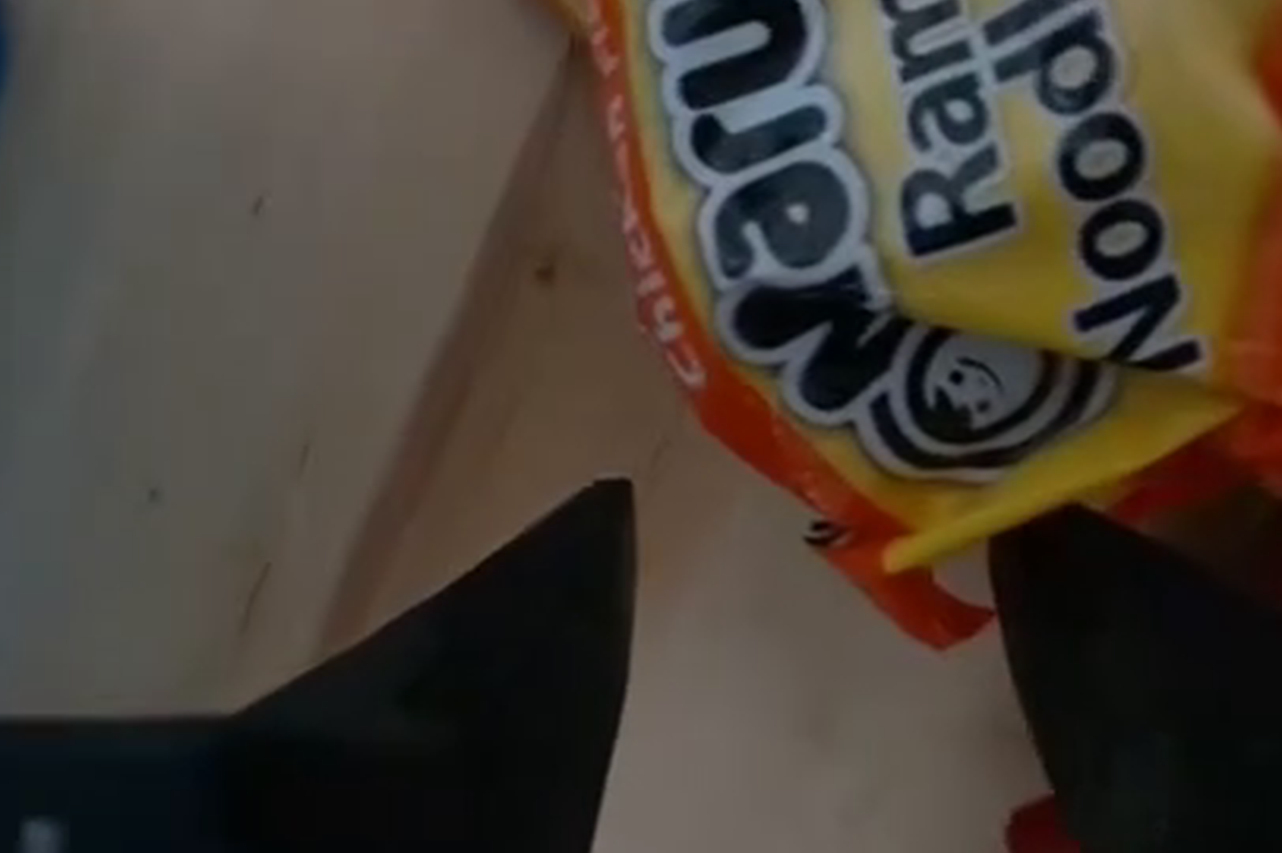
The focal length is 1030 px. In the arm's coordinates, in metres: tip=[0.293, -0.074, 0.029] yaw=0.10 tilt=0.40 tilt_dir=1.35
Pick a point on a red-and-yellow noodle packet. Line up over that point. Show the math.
Red-and-yellow noodle packet: at (1201, 80)
Where the gripper would land: (828, 535)
Error right in the image ≈ 0.015 m
Error up in the image ≈ 0.036 m
Image right, in the arm's axes = (cos(yaw), sin(yaw)) = (cos(0.10), sin(0.10)) = (0.995, 0.100)
Image up, in the arm's axes = (-sin(yaw), cos(yaw)) = (-0.100, 0.995)
Move = error right × image right + error up × image up = 0.015 × (0.995, 0.100) + 0.036 × (-0.100, 0.995) = (0.011, 0.037) m
Goal = tip + move = (0.293, -0.074) + (0.011, 0.037) = (0.304, -0.037) m
Length of the move = √(0.011² + 0.037²) = 0.039 m
Lined up before the move (within 0.02 m)? 0.039 ≥ 0.02, so no
